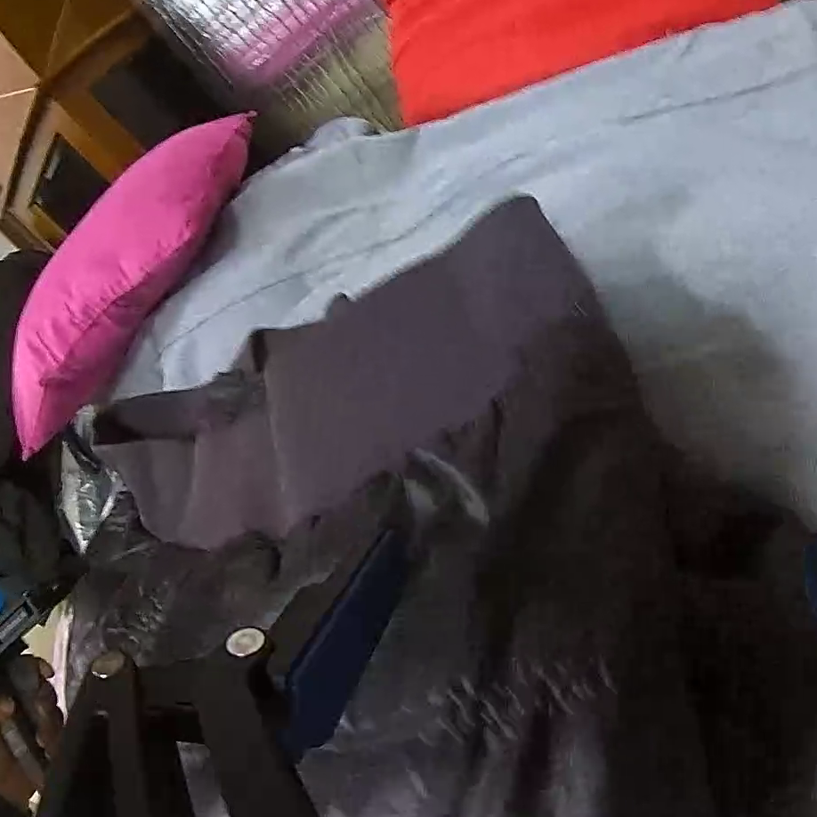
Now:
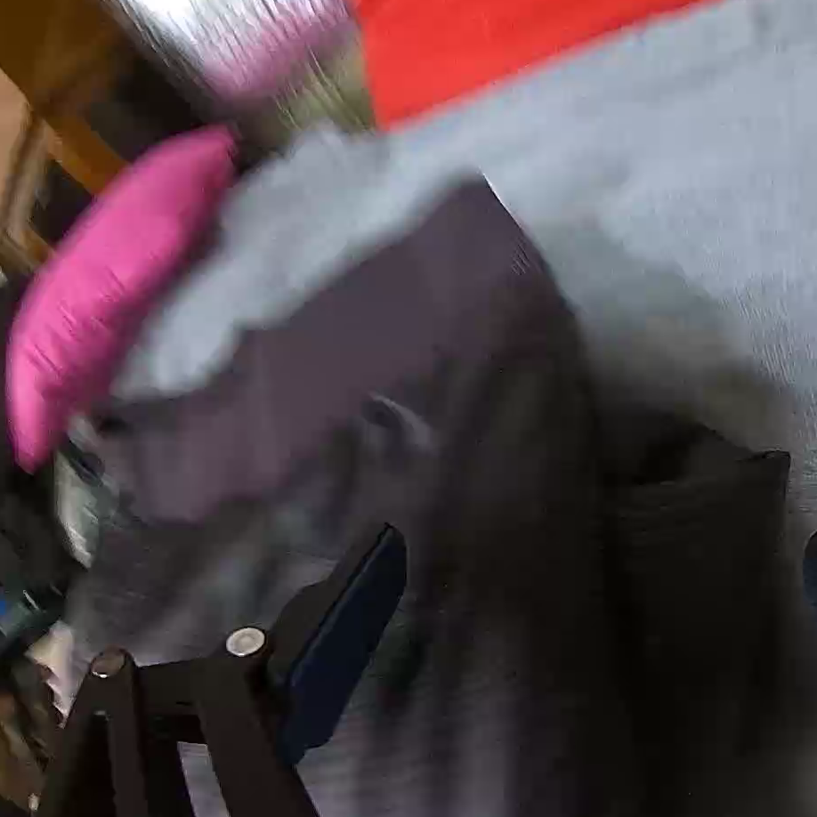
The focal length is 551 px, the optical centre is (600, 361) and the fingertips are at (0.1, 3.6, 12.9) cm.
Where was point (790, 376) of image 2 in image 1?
out of view
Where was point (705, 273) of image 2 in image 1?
[773, 322]
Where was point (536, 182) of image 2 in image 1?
[585, 200]
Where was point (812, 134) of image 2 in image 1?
out of view
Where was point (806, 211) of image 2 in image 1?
out of view
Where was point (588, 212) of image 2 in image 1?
[644, 239]
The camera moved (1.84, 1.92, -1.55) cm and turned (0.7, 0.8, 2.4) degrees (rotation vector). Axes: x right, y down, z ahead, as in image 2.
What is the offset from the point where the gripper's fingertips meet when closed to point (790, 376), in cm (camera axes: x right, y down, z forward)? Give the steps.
Match in image 1: out of view, so can't triangulate
Depth ≈ 16.5 cm
Right of the camera ≈ 6.0 cm
Down from the camera ≈ 0.4 cm
Offset = (right, down, depth) − fingertips = (6.0, 0.4, 16.5) − (0.1, 3.6, 12.9) = (5.9, -3.2, 3.6) cm
Between the fingers? no
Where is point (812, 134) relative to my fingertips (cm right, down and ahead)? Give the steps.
Match in image 1: out of view, so can't triangulate
Depth ≈ 21.5 cm
Right of the camera ≈ 9.3 cm
Down from the camera ≈ -10.0 cm
Offset = (right, down, depth) − fingertips = (9.3, -10.0, 21.5) − (0.1, 3.6, 12.9) = (9.2, -13.6, 8.6) cm
Between the fingers? no
